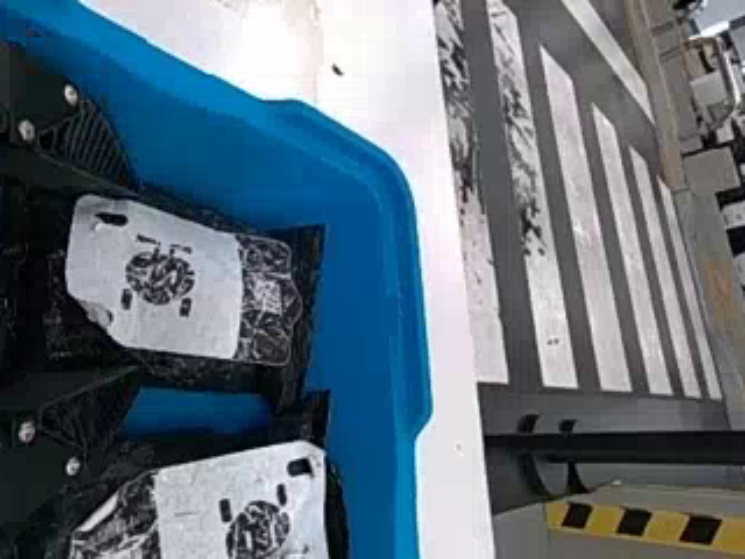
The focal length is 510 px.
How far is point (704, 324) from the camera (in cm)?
504.5
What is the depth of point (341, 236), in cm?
23.6
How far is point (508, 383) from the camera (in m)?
1.989
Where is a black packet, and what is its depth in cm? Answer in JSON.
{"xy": [40, 331], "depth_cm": 16.6}
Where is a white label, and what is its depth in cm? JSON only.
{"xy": [152, 266], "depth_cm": 18.1}
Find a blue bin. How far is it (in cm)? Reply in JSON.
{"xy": [257, 157], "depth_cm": 20.4}
